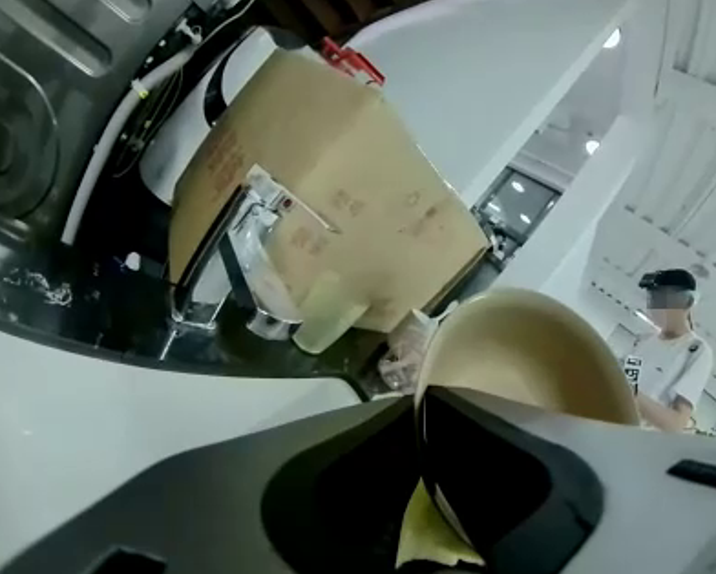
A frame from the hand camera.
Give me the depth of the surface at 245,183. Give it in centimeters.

approximately 24.4 centimeters

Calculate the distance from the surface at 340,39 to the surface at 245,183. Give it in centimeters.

approximately 201.4 centimeters

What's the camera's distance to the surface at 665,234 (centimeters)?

approximately 175.3 centimeters

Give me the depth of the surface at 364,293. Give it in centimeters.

approximately 54.0 centimeters

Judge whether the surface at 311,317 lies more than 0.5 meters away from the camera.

no

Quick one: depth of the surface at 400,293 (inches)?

approximately 24.0 inches

